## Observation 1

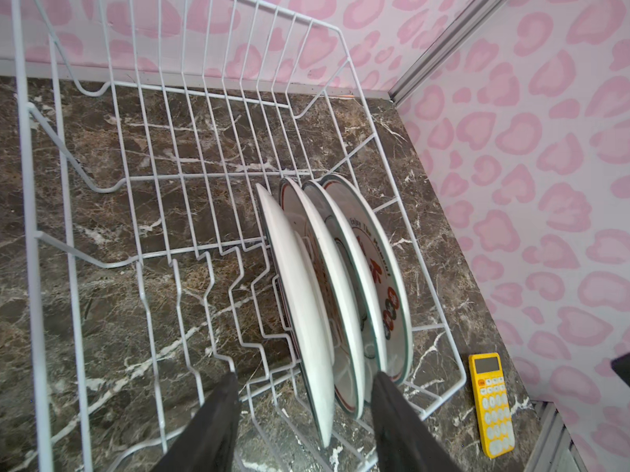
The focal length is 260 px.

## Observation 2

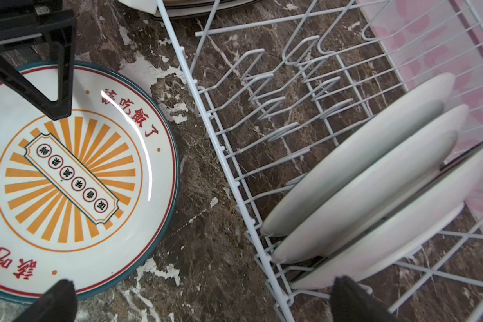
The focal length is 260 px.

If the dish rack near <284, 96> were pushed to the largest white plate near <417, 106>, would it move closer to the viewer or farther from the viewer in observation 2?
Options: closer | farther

closer

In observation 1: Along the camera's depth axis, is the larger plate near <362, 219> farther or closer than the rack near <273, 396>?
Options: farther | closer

closer

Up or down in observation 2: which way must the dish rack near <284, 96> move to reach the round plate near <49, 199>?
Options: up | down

down

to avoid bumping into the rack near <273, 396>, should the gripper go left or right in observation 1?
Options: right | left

right

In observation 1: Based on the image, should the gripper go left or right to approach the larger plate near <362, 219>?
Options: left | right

right

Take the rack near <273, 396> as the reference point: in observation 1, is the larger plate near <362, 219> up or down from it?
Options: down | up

up

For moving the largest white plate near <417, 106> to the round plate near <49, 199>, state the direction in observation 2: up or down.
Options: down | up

down

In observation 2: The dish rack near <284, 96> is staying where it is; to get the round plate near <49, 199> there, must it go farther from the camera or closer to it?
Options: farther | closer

farther

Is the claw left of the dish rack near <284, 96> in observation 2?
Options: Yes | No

Yes

